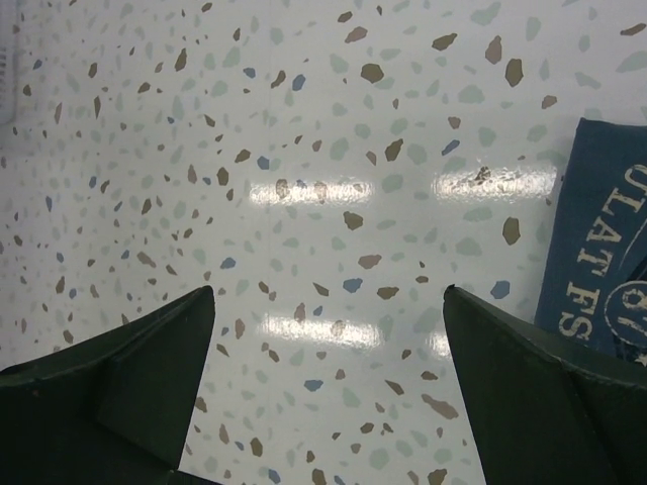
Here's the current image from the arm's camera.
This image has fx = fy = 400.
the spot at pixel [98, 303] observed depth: 484 mm.
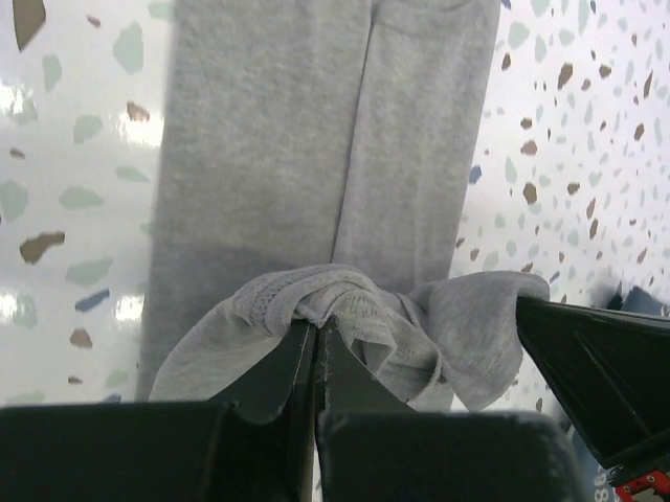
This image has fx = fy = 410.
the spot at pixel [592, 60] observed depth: 353 mm.
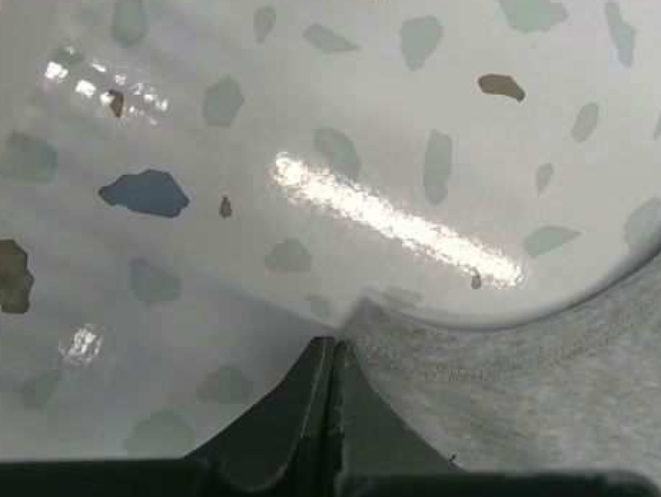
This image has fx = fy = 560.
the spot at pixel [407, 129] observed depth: 146 mm.
